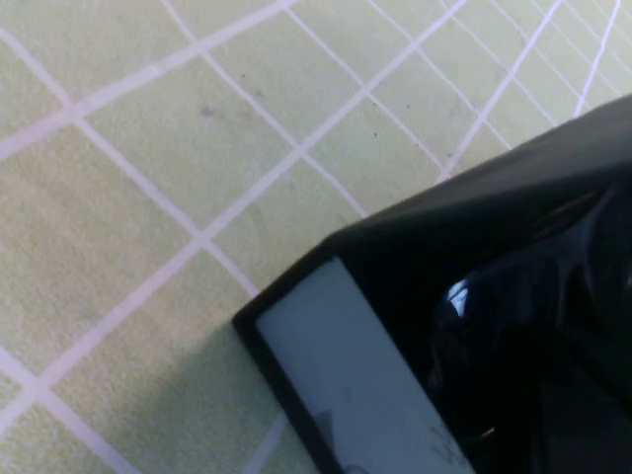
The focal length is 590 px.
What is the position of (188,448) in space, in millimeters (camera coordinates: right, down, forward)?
(-24, 39, 114)

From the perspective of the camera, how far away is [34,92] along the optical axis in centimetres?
13.3

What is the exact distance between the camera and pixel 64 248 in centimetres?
12.0

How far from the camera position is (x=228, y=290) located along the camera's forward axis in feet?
0.45

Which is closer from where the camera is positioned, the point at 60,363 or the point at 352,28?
the point at 60,363

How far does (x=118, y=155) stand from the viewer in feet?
0.45

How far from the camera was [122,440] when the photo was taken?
0.355 ft

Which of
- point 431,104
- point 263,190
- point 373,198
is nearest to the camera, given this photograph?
point 263,190

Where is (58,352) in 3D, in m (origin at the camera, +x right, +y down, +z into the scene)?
(-0.046, 0.020, 0.110)

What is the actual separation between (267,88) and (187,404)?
0.10m

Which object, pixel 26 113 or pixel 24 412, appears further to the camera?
pixel 26 113

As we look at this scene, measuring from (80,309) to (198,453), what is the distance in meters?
0.04

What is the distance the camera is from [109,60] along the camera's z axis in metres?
0.15

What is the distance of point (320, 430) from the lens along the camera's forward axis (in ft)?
0.40

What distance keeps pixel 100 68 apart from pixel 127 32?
0.057 feet

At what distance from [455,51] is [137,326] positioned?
7.89 inches

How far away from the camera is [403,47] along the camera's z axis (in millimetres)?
236

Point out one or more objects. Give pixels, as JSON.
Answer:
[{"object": "glasses", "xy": [494, 327]}, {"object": "case", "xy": [336, 375]}]
